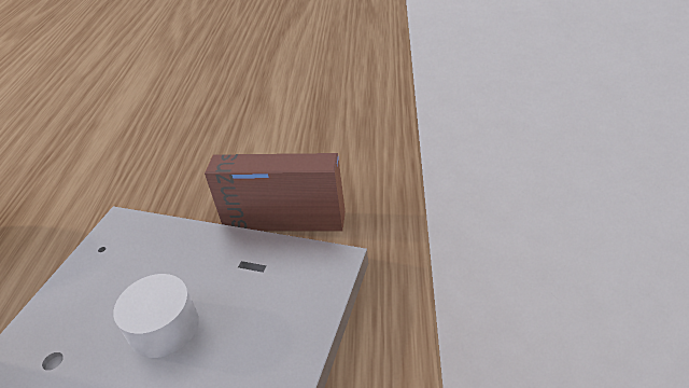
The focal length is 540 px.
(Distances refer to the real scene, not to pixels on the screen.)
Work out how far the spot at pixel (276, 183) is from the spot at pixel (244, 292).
About 6.4 centimetres

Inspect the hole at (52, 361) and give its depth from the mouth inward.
About 0.4 centimetres

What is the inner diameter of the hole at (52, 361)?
About 1.0 centimetres

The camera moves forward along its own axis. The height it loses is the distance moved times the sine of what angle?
About 41 degrees

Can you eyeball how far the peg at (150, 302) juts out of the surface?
About 2.1 centimetres

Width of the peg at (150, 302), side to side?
About 3.5 centimetres

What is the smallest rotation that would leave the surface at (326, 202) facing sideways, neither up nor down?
About 0 degrees

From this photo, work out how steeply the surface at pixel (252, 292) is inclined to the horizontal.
About 0 degrees

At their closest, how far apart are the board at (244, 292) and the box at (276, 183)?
About 0.6 centimetres

